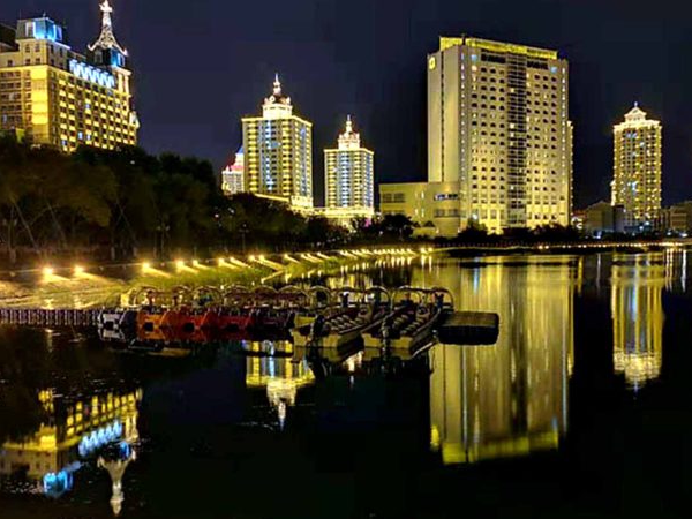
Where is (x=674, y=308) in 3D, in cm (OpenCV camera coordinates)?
(1738, 260, 4086)

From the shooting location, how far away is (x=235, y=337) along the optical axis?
31607 mm

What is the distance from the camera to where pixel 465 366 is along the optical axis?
24.7m

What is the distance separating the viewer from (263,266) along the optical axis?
78860 millimetres

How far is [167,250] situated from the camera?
7590 centimetres

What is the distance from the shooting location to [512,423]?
59.4 ft

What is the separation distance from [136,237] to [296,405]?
55302mm

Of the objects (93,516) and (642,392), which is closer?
(93,516)

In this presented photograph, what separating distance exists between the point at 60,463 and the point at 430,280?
52.2m

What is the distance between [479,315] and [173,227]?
45.8m

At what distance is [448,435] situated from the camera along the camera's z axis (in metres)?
17.2

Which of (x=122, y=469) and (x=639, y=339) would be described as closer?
(x=122, y=469)

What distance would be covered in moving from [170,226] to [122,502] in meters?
61.0

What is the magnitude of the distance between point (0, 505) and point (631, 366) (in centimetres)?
1881

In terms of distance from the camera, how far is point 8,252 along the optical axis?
55903mm

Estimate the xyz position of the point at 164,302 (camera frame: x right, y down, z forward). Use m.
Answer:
(-8.63, 2.06, 37.29)

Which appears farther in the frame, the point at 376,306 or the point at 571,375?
the point at 376,306

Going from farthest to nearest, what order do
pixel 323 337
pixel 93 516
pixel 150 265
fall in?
1. pixel 150 265
2. pixel 323 337
3. pixel 93 516

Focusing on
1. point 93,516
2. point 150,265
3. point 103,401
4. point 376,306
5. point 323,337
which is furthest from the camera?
point 150,265

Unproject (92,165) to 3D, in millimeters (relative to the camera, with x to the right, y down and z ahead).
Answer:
(-19186, -7126, 59597)

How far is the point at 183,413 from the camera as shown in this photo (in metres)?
19.4

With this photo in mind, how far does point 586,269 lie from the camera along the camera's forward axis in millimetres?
78471

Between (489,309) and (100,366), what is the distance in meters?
21.9
